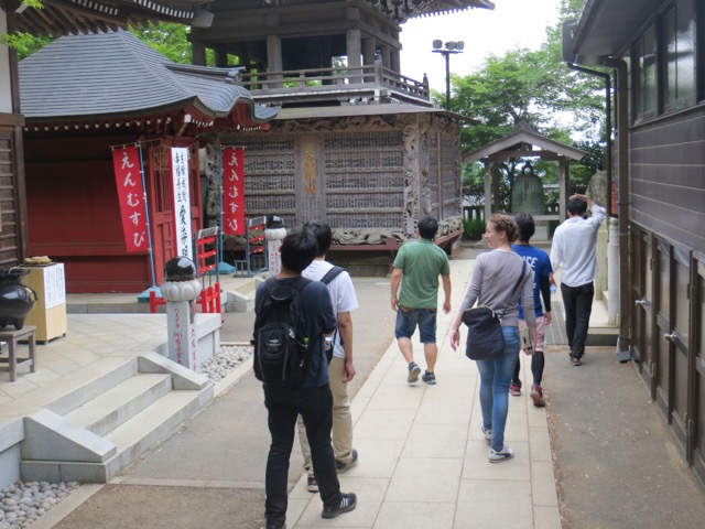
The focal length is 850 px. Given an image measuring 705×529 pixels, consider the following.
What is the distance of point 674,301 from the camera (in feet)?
22.9

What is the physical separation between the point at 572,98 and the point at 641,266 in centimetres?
2153

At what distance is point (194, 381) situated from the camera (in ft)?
28.6

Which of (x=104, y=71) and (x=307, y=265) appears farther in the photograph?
(x=104, y=71)

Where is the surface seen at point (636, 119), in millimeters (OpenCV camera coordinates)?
(3164, -1616, 9508)

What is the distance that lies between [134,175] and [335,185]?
279 inches

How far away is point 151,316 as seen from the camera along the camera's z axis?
11320mm

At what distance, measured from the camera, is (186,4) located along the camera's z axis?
10.7 m

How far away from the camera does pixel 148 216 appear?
13242mm

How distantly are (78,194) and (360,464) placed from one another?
9022 mm

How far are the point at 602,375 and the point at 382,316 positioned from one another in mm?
5294

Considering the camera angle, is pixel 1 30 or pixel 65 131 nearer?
pixel 1 30

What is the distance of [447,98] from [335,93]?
7057 mm

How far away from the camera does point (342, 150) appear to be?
19141 millimetres

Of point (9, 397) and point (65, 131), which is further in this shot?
point (65, 131)

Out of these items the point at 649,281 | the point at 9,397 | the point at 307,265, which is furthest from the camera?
the point at 649,281

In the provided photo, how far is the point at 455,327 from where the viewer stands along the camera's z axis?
22.5ft

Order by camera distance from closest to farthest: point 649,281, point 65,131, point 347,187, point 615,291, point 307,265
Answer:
point 307,265, point 649,281, point 615,291, point 65,131, point 347,187

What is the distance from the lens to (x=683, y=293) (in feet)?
21.8

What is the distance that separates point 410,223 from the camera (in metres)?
18.9

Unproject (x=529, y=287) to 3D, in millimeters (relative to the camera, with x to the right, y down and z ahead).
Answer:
(1413, 180, 6812)

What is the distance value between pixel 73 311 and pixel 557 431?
8.17 metres

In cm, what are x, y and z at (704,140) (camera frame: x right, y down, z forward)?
(235, -83, 570)
